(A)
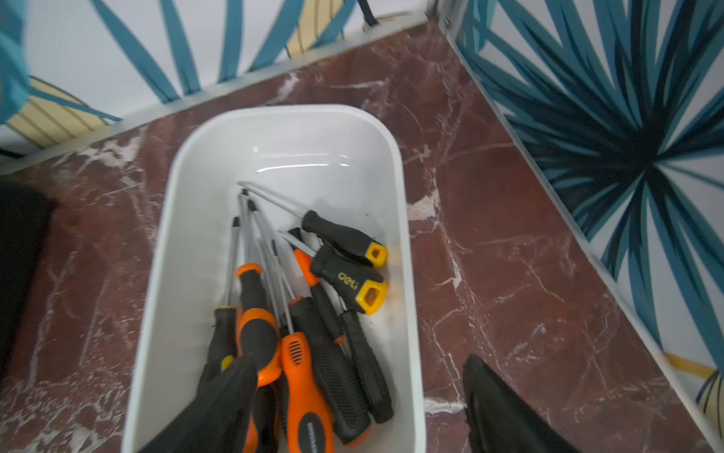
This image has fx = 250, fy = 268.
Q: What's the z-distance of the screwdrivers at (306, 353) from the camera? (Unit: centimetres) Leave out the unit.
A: 17.5
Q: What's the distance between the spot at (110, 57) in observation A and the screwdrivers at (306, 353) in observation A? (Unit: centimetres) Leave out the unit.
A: 31.4
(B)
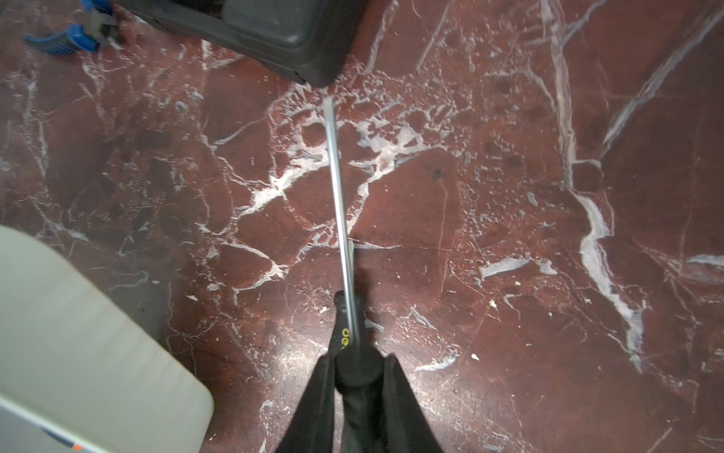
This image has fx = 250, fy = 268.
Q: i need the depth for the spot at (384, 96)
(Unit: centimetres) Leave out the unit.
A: 21.1
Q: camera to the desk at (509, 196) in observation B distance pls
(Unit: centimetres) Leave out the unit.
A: 18.7
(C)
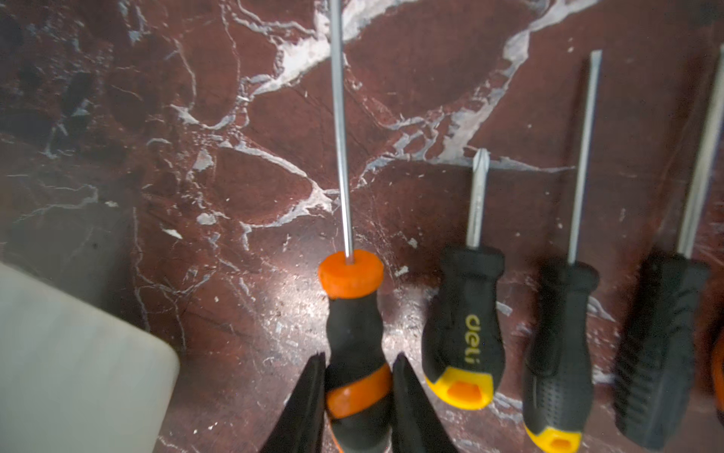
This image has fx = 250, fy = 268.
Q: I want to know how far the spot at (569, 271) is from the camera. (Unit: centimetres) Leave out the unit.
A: 10.1
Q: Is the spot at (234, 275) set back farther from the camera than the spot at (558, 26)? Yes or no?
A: Yes
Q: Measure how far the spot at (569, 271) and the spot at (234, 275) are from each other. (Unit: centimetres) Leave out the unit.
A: 16.8
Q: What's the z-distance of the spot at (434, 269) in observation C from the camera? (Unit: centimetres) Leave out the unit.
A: 12.8
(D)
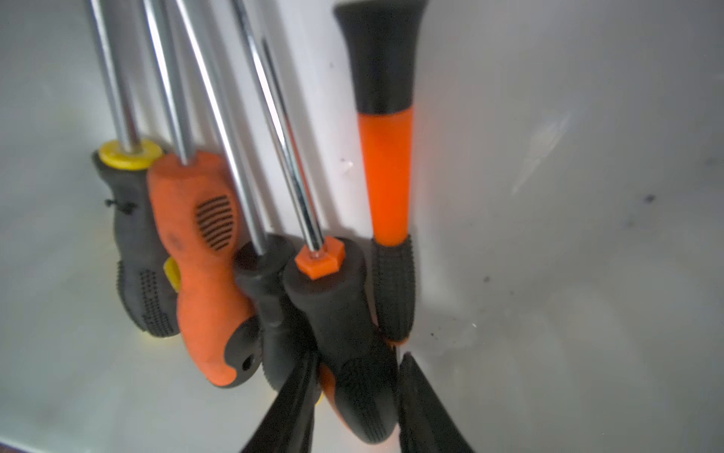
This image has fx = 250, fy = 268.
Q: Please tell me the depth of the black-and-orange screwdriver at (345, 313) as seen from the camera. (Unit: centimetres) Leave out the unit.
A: 7.8
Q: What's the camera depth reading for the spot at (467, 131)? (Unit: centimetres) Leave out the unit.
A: 6.3
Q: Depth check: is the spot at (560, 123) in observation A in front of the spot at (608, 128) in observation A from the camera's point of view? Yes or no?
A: No
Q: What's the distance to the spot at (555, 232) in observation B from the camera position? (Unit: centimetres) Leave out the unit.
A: 17.9
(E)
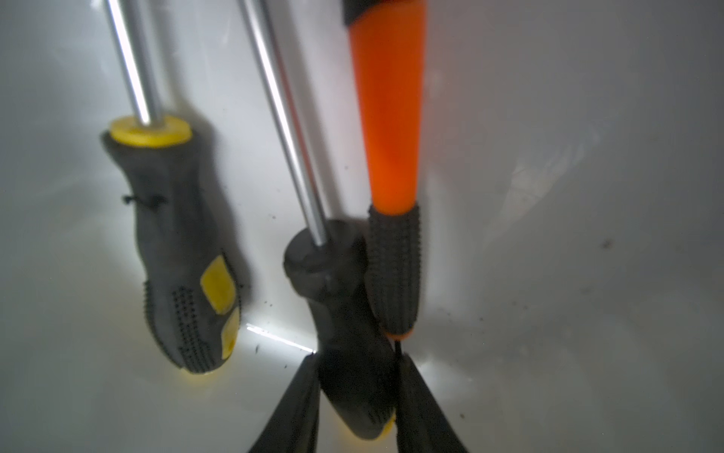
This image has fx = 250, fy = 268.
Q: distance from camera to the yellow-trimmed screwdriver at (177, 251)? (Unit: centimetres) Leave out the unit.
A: 7.4
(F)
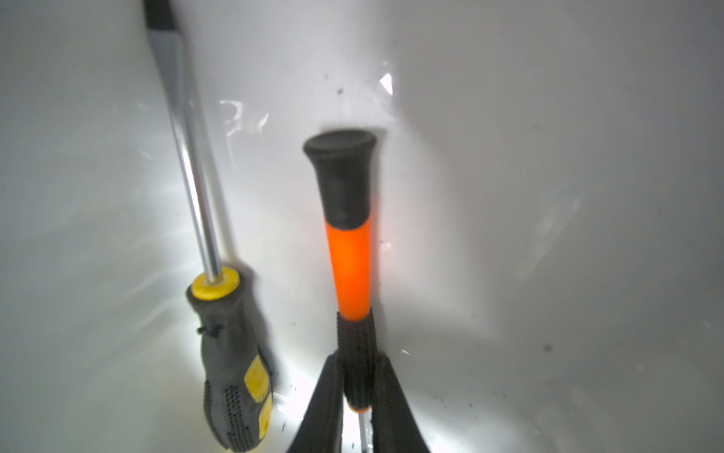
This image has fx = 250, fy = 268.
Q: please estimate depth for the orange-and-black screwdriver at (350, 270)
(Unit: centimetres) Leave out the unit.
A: 6.9
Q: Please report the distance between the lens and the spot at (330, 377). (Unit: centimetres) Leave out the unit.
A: 7.9
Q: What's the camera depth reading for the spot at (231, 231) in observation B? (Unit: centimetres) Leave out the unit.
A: 24.9
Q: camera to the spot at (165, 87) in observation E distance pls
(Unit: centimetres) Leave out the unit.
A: 6.5
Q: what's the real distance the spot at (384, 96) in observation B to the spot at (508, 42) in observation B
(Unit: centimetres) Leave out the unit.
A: 9.7
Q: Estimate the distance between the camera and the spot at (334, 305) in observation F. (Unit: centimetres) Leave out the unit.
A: 8.8
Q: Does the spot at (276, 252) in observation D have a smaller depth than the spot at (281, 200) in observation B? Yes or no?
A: Yes
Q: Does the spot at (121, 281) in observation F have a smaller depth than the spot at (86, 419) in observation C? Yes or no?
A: Yes
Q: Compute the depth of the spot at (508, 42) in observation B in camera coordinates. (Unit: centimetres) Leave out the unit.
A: 18.7
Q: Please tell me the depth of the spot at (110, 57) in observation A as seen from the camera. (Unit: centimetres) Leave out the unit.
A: 24.3
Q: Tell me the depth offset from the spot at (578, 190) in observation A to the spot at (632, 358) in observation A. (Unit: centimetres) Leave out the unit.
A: -6.4
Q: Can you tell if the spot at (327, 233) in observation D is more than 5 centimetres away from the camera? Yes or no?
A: Yes
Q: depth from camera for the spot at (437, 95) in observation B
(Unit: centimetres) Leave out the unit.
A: 20.0
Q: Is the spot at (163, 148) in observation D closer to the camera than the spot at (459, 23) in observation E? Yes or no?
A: No
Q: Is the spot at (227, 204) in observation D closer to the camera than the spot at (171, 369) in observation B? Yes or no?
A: Yes
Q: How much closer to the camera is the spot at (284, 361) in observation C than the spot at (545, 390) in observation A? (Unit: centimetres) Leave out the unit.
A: 3.9
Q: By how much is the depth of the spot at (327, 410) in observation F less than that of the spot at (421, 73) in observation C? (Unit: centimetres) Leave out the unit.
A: 4.7
